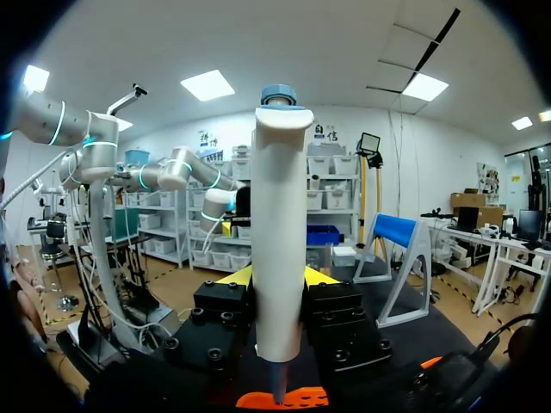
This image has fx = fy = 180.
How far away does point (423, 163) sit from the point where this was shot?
92.1 in.
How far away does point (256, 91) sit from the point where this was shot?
91.1 in.
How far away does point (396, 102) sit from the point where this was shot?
85.0 in.
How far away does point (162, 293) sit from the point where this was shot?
62.6 in.
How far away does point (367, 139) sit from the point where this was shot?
70.7 in.
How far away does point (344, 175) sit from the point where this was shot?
82.3 in.
